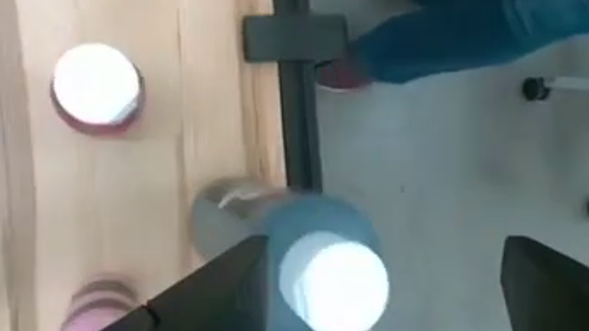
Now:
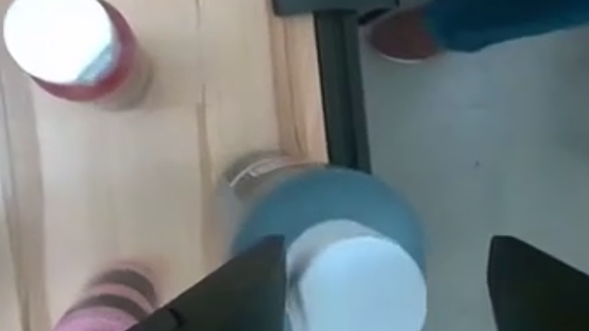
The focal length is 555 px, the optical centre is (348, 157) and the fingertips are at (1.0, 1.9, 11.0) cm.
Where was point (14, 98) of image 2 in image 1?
[14, 127]
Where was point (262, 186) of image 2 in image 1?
[257, 207]
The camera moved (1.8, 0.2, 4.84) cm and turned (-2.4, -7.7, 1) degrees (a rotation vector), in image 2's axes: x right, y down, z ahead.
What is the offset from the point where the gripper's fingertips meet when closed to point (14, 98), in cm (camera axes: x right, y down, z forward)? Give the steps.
Match in image 1: (14, 127)
Lens distortion: small
With the camera's turn undone = (14, 127) rotated by (2.4, 7.7, -1) degrees = (107, 111)
Disparity in x = 107 - 14 = 93 px
Pixels from centre = 107 - 348 = -241 px
Depth = (focal length * move right - pixels from centre * move ahead) / disparity = (555 * 1.8 - (-241) * 4.84) / 93 = (999 - (-1166.44)) / 93 = 2165.44 / 93 = 23.3 cm
Right of the camera ≈ -14.2 cm
Down from the camera ≈ -2.5 cm
Offset = (right, down, depth) - fingertips = (-14.2, -2.5, 23.3) - (1.0, 1.9, 11.0) = (-15.2, -4.4, 12.3) cm
Between the fingers? no
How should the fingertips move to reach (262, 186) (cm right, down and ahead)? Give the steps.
Match in image 1: (257, 207)
Lens distortion: small
With the camera's turn undone = (257, 207) rotated by (2.4, 7.7, -1) degrees = (333, 184)
Disparity in x = 333 - 262 = 71 px
Pixels from centre = 333 - 348 = -15 px
Depth = (focal length * move right - pixels from centre * move ahead) / disparity = (555 * 1.8 - (-15) * 4.84) / 71 = (999 - (-72.6)) / 71 = 1071.6 / 71 = 15.1 cm
Right of the camera = (x - centre x) * depth / focal length = (262 - 348) * 15.1 / 555 = -2.3 cm
Down from the camera = (y - centre y) * depth / focal length = (186 - 157) * 15.1 / 555 = 0.8 cm
Offset = (right, down, depth) - fingertips = (-2.3, 0.8, 15.1) - (1.0, 1.9, 11.0) = (-3.3, -1.1, 4.1) cm
Between the fingers? no
